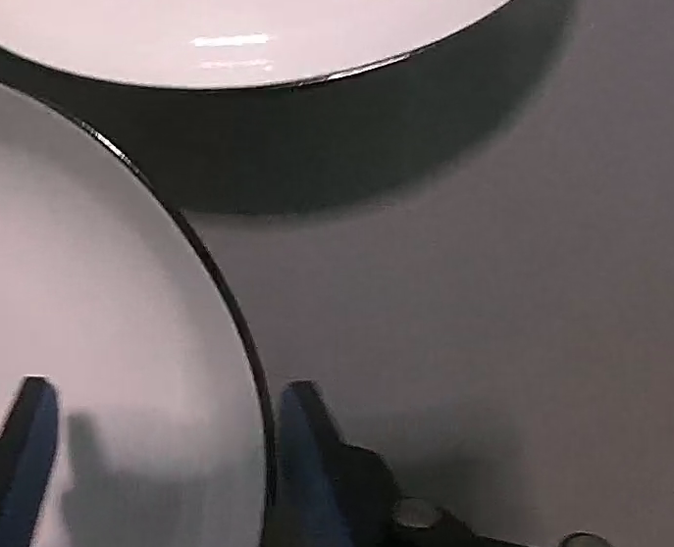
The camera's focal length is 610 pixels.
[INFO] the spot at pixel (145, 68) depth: 4 inches.
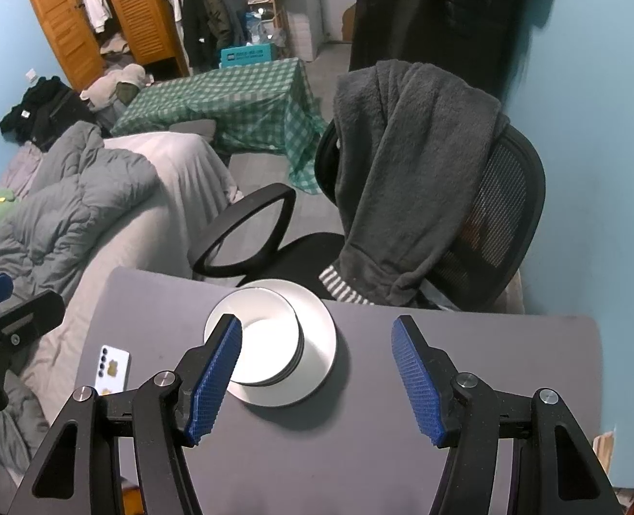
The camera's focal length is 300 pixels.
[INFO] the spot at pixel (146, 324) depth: 17 inches.
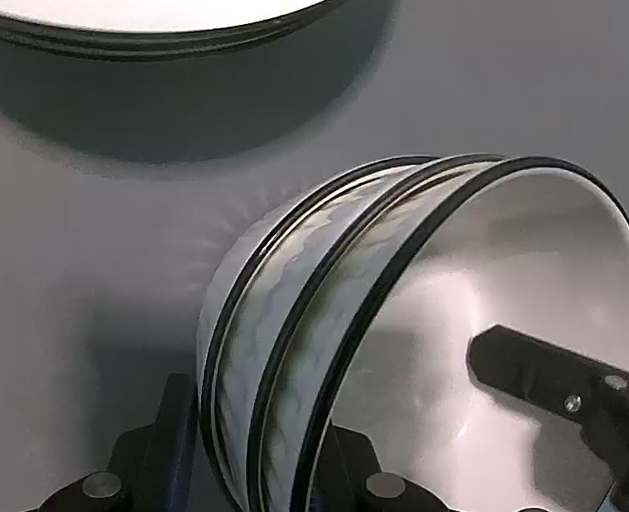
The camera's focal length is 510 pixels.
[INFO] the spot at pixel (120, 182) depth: 5 inches.
